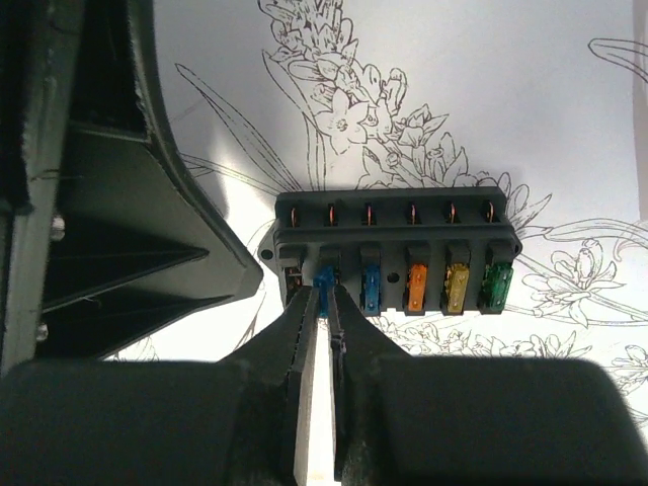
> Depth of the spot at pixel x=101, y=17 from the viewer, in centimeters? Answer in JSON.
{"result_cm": 7.1}
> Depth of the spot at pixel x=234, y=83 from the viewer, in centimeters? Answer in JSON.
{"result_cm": 14.8}
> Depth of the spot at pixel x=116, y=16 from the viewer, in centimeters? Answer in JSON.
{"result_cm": 6.8}
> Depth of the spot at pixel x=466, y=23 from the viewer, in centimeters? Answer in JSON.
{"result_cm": 13.5}
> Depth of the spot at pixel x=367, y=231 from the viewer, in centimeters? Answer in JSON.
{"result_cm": 15.2}
